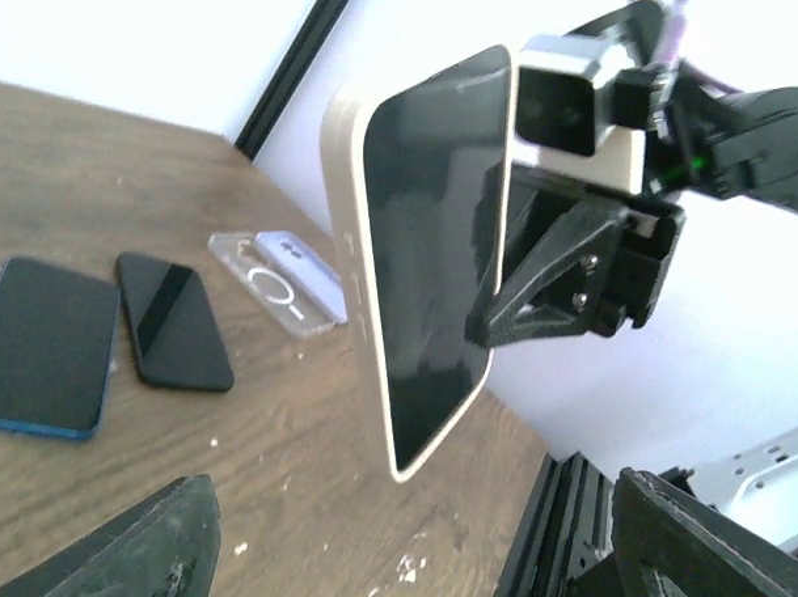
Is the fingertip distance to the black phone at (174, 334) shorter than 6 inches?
nope

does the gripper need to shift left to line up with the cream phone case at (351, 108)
yep

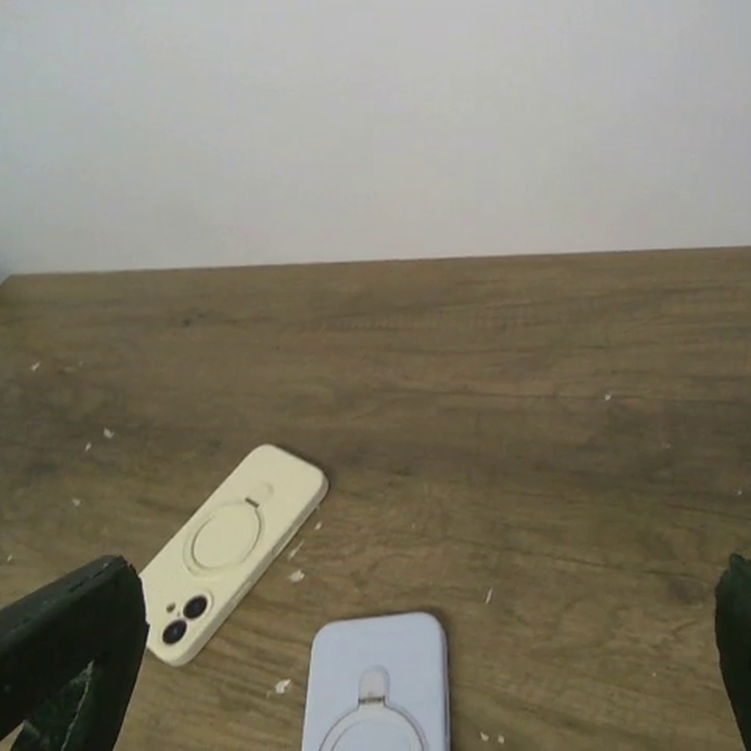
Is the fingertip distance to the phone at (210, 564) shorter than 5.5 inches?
nope

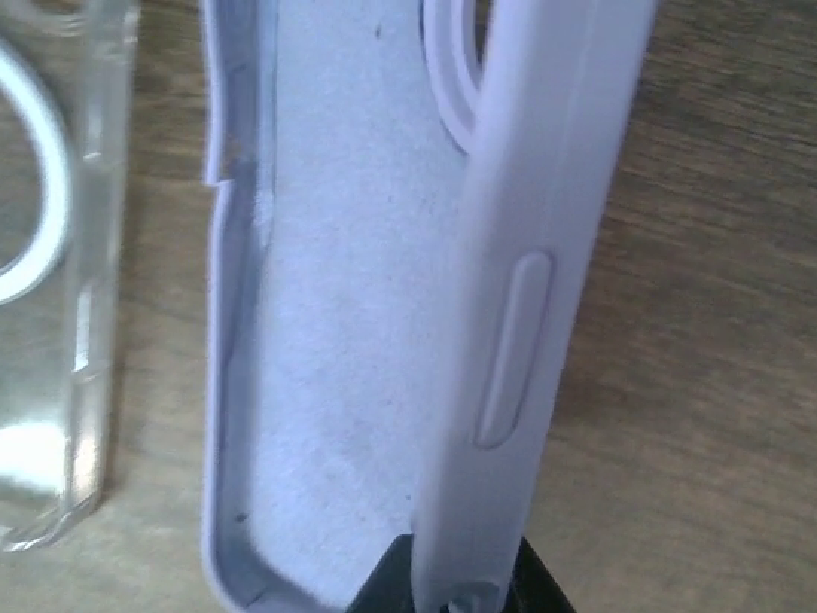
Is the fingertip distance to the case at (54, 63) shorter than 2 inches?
nope

